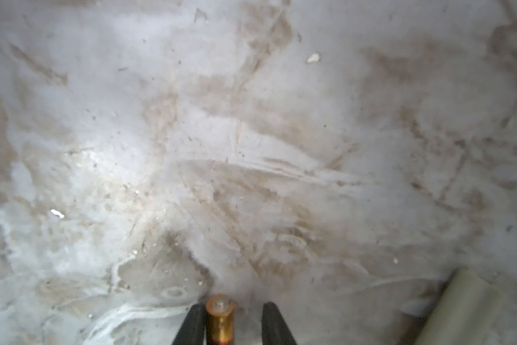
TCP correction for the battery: Left 0.4 cm, then up 0.8 cm
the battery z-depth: 9.0 cm
